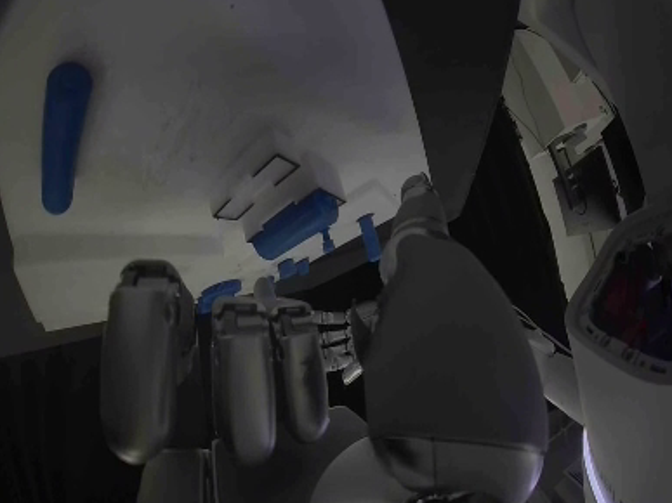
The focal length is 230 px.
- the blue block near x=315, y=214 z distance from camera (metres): 0.142
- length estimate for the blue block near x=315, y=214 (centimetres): 6.2
